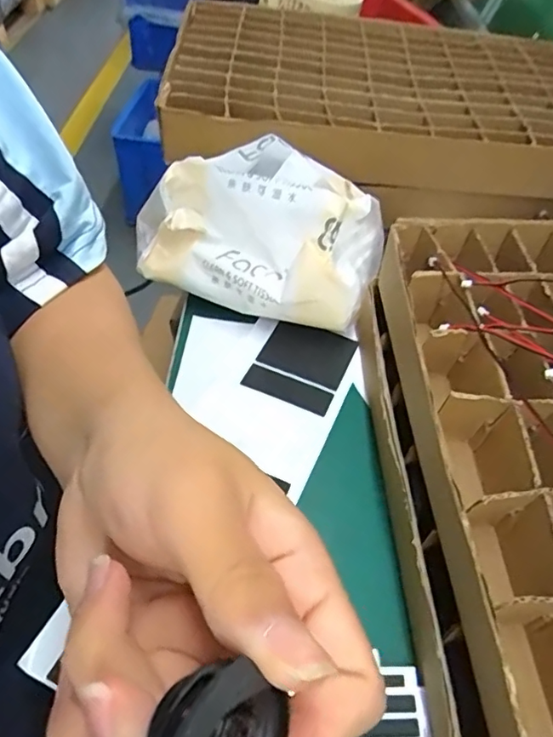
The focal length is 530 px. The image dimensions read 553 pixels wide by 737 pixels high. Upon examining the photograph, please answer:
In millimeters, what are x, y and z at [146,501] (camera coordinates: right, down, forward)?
(-31, 32, 129)

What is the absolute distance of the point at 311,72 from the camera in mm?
468

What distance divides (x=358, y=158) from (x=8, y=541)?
363mm

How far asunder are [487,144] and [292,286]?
20.5 cm

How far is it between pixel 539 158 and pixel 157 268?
12.31 inches

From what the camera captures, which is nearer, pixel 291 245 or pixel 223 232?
pixel 291 245

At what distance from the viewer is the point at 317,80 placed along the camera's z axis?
0.457 m

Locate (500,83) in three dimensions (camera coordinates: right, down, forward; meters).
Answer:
(0.206, -0.261, 0.489)

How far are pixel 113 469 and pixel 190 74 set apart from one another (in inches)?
15.78

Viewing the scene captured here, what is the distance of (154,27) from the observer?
165.7cm

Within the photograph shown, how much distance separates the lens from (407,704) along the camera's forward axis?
236 mm

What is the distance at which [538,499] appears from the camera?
21.5 centimetres

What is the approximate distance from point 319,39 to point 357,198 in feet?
0.861

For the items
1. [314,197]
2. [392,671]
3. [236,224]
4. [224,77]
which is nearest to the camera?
[392,671]

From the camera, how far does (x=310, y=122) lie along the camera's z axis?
0.409 metres

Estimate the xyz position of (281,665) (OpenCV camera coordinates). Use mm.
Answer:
(1, 54, 98)

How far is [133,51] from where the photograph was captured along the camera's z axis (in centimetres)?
179.3

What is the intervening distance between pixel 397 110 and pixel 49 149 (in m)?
0.308

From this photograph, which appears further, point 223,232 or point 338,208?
point 223,232

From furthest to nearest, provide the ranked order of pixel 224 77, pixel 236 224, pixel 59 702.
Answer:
pixel 224 77 → pixel 236 224 → pixel 59 702

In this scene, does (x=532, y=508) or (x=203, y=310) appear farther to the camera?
(x=203, y=310)

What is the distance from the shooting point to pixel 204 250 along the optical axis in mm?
376

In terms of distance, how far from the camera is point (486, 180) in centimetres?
44.5
